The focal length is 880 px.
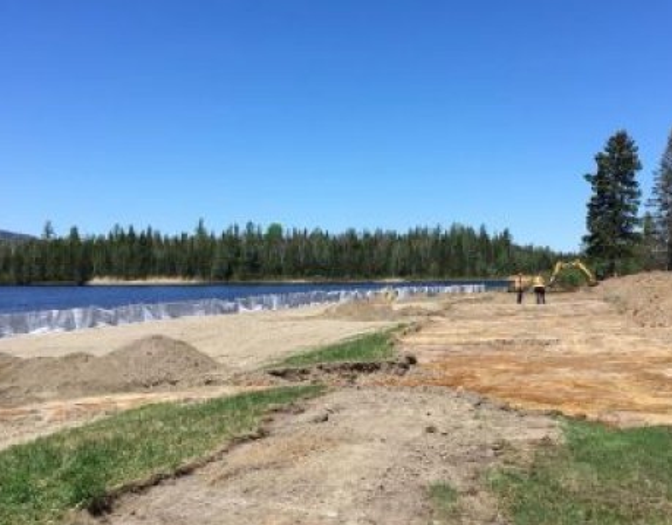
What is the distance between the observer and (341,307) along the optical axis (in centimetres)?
5498

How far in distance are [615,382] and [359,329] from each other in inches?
793

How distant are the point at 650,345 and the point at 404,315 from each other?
21375mm

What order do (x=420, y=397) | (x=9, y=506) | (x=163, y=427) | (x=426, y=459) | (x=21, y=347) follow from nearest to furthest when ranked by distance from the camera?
1. (x=9, y=506)
2. (x=426, y=459)
3. (x=163, y=427)
4. (x=420, y=397)
5. (x=21, y=347)

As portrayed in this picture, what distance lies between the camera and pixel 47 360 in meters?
24.6

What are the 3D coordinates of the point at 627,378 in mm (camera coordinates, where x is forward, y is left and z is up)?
(21356, -7213, -2865)

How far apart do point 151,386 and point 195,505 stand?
42.8ft

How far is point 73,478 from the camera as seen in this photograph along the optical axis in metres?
9.46

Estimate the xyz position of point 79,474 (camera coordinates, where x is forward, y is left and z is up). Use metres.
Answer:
(9.67, 2.80, -2.32)

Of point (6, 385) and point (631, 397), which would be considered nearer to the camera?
point (631, 397)

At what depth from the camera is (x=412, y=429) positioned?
495 inches

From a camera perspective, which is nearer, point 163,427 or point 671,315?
point 163,427

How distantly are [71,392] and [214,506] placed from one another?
13.3 meters

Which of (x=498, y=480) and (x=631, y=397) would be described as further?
(x=631, y=397)

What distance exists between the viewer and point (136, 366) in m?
23.4

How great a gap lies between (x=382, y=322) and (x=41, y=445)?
34.0 m

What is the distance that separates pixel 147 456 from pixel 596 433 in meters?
6.71

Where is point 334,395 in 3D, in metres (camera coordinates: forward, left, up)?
(16.07, 0.02, -2.45)

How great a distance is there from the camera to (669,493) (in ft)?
31.2

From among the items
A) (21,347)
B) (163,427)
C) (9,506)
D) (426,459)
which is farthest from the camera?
(21,347)

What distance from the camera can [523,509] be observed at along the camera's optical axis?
8795 millimetres

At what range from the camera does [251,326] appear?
147 ft

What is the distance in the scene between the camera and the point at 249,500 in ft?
28.7
